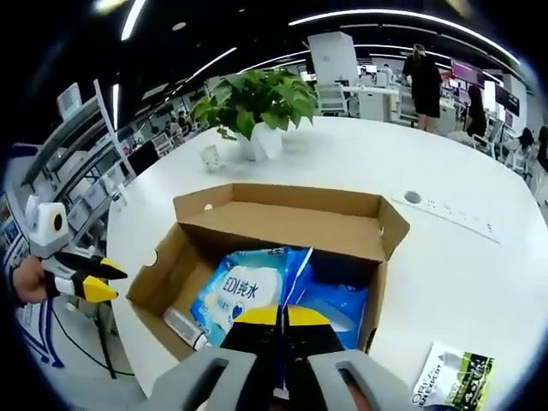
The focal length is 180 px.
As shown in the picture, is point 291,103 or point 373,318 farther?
point 291,103

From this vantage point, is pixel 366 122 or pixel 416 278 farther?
pixel 366 122

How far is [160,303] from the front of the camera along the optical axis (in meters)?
0.220

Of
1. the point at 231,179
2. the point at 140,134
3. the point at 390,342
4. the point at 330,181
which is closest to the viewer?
the point at 390,342

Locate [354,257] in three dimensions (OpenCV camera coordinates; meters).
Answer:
(0.066, 0.034, 0.156)

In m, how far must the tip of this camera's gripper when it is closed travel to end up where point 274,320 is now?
0.046

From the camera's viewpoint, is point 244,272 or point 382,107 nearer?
point 244,272

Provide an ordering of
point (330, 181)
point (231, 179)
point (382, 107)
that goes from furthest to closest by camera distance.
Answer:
point (382, 107) > point (231, 179) > point (330, 181)

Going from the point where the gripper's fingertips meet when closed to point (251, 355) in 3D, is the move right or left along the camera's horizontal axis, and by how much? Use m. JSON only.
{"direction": "left", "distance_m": 0.023}

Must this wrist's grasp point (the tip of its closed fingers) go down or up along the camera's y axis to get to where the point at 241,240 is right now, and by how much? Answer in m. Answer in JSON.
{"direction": "up", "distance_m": 0.031}

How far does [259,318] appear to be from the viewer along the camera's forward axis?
0.086 m

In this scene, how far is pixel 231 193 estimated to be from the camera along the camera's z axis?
38.0 centimetres

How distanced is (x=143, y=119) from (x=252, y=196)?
639.6cm

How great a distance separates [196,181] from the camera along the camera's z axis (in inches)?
22.95

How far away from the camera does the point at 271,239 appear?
0.196 metres

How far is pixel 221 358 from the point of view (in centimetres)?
5.0

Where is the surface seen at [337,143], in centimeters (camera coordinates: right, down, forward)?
(19.1, -26.5, 56.3)

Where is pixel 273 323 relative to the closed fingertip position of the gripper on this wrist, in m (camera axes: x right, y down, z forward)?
(-0.016, -0.003, -0.045)

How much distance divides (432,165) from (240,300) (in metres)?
0.580

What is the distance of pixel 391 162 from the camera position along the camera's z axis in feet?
1.376

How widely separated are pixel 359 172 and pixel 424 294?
321 millimetres

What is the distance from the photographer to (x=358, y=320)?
14.1 centimetres

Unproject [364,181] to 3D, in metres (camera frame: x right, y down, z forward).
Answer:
(0.187, -0.088, 0.378)

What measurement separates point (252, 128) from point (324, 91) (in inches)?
114.24

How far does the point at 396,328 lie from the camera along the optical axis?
0.160 metres

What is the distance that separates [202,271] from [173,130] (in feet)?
19.023

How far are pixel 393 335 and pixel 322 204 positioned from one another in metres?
0.238
